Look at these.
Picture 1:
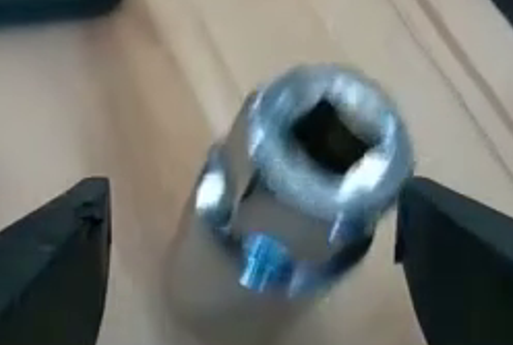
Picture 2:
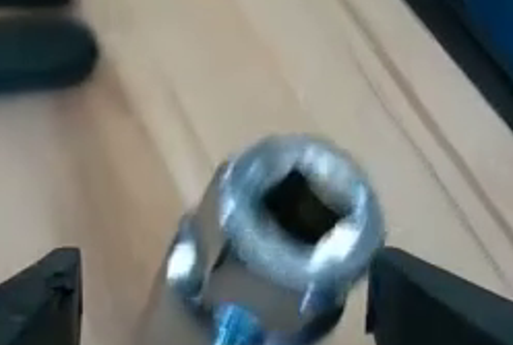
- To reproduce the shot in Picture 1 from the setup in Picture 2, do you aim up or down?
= down
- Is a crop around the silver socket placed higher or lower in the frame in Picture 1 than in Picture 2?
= higher
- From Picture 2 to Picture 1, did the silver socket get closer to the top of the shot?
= yes
